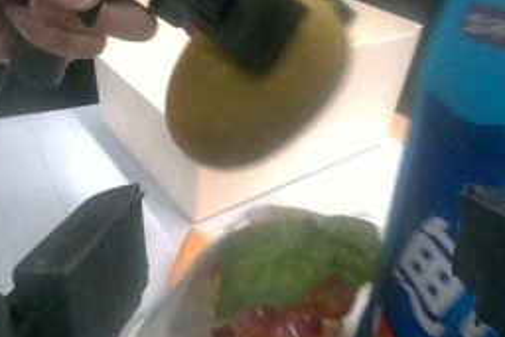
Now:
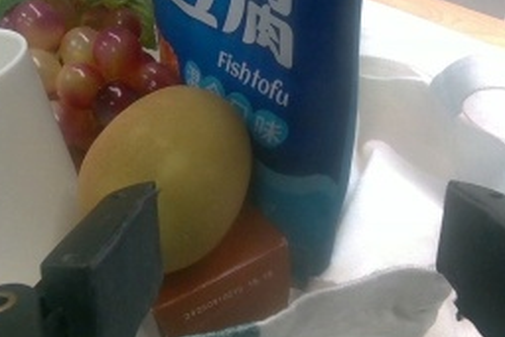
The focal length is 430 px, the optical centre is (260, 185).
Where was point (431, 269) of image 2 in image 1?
out of view
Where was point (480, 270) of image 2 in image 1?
on the gripper
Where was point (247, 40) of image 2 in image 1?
out of view
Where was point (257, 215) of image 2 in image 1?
out of view
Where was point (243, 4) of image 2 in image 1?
out of view
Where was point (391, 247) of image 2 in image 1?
out of view
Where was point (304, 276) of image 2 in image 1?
out of view
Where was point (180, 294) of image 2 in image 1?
out of view
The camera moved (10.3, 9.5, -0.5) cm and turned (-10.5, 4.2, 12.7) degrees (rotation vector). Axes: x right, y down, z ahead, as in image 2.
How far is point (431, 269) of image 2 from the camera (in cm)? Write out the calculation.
In image 1: out of view, so can't triangulate
Depth ~ 14.2 cm
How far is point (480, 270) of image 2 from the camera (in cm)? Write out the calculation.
In image 1: it moves with the camera, so can't triangulate
Depth ~ 8.7 cm
